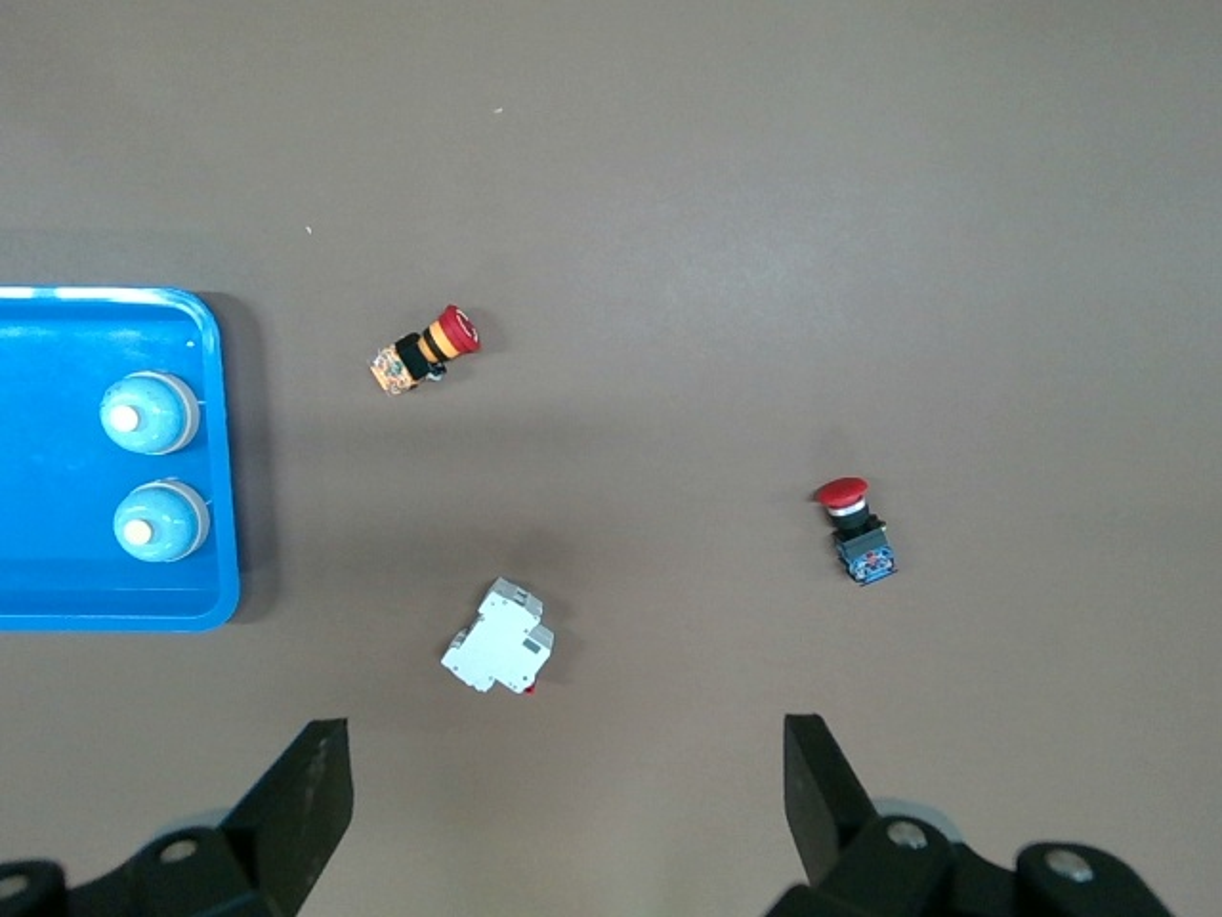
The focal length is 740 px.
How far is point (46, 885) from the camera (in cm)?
9.6
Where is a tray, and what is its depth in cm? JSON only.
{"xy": [69, 339], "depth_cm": 56.5}
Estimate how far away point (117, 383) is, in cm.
53.6
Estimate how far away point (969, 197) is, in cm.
54.5
